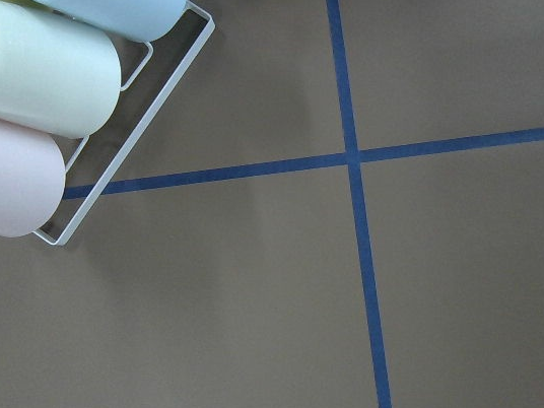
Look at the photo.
From the camera, how far is the cup rack at (139, 130) in inches? about 15.3 inches
From the camera, how far is the surface at (371, 239) in inches? about 14.6 inches
From the camera, how far is the surface at (261, 337) in inches? about 14.6 inches
From the camera, how far is the surface at (235, 154) in inches? about 15.3 inches
From the camera, how far is the surface at (112, 354) in inches? about 14.9 inches
From the camera, how far is the surface at (539, 360) in inches? about 13.9 inches
the depth at the surface at (207, 259) in inches? about 15.0 inches
How far back from the lens is the surface at (68, 227) in inches? about 14.9 inches
